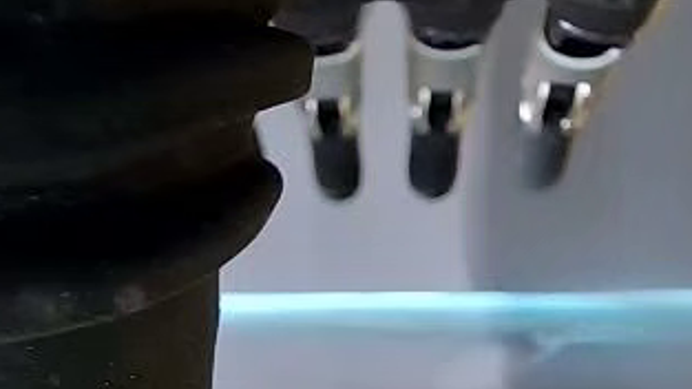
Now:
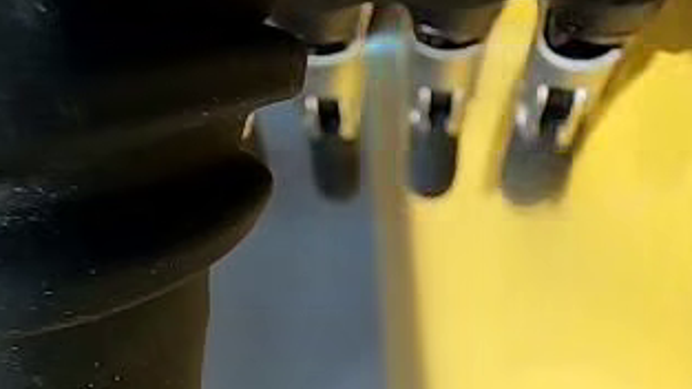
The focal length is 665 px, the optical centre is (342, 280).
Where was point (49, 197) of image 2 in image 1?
on the gripper
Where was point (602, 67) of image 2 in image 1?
on the gripper
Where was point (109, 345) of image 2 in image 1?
on the gripper
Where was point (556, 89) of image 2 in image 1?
on the gripper
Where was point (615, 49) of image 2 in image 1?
on the gripper
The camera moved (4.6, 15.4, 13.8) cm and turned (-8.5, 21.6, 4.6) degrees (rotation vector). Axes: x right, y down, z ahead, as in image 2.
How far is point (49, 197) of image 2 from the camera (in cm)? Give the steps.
Same point in image 1: it moves with the camera, so can't triangulate
Depth ~ 5.8 cm
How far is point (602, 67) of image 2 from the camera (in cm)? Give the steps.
Same point in image 1: it moves with the camera, so can't triangulate
Depth ~ 12.3 cm
